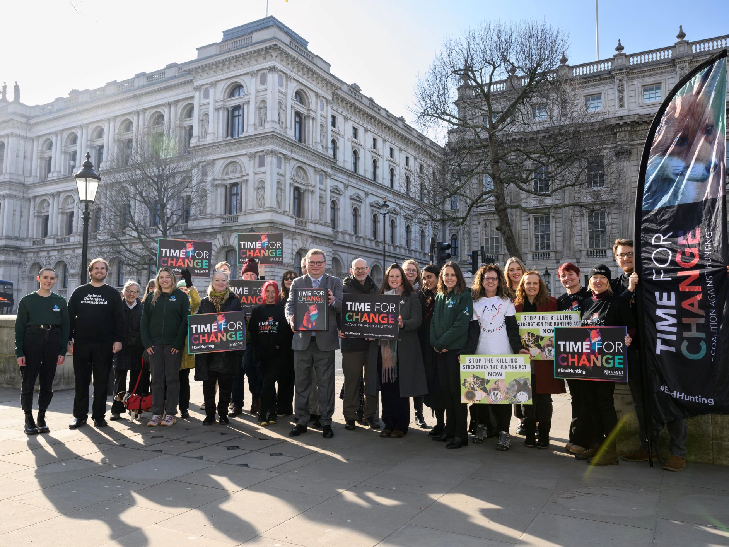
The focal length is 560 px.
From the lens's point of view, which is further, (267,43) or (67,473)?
(267,43)

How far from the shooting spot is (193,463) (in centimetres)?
583

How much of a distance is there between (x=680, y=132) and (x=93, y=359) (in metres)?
7.69

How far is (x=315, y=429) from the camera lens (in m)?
7.65

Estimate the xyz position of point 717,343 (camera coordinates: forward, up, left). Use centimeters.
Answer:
(525, -65, -330)

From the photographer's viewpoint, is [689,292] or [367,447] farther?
[367,447]

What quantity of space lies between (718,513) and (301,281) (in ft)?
17.0

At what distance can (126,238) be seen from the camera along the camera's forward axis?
154ft

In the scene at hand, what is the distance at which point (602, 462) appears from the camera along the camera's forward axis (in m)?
5.81

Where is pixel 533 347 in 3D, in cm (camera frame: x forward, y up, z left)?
(666, -87, -201)

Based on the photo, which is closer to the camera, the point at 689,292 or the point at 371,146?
the point at 689,292

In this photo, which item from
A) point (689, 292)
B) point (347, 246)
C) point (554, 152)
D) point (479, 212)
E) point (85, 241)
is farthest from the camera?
point (347, 246)

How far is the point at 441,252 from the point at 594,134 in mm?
10230

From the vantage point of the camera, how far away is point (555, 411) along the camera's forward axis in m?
9.13

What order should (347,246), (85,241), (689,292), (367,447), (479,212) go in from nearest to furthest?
(689,292) → (367,447) → (85,241) → (479,212) → (347,246)

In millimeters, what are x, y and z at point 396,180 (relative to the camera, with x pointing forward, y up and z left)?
(61881, 10265, -3543)

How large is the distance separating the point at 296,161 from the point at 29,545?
136 feet

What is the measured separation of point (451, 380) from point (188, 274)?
5.33 meters

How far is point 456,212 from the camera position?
25.3 m

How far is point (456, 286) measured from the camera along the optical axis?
6799mm

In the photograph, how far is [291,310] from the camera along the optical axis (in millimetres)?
7483

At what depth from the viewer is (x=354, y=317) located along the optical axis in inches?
287

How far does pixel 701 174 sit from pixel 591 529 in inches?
136
